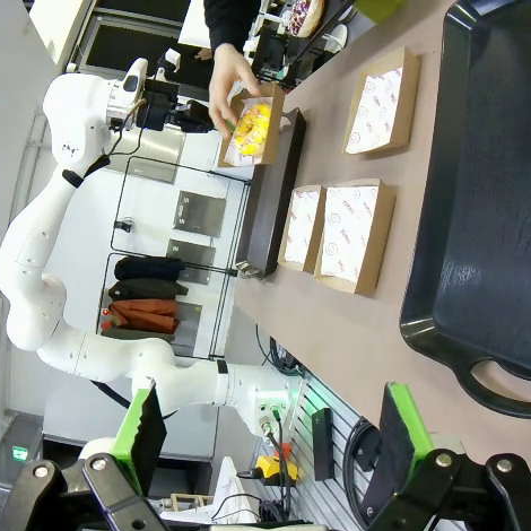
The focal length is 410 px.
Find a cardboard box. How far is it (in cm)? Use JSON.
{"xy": [314, 226], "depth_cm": 63.7}
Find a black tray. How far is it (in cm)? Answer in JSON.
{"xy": [515, 281], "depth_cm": 28.8}
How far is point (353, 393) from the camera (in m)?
0.502
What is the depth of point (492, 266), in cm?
31.5
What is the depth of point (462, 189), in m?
0.363
